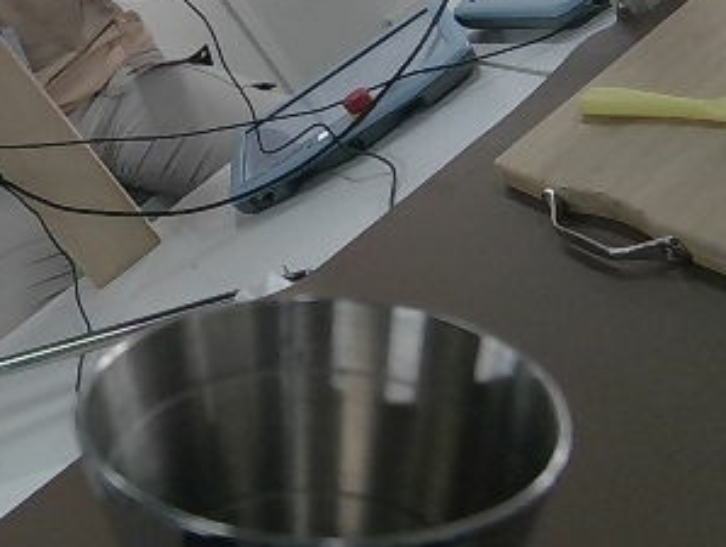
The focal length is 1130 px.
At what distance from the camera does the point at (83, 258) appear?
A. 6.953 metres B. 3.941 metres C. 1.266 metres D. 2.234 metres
C
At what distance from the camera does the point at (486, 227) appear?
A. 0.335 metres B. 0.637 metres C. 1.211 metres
B
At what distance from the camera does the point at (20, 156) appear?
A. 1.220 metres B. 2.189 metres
A
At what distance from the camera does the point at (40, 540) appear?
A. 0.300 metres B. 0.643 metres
B
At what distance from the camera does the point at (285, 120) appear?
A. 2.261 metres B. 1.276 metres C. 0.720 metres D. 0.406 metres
B
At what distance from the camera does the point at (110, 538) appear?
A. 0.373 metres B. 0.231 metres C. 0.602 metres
C
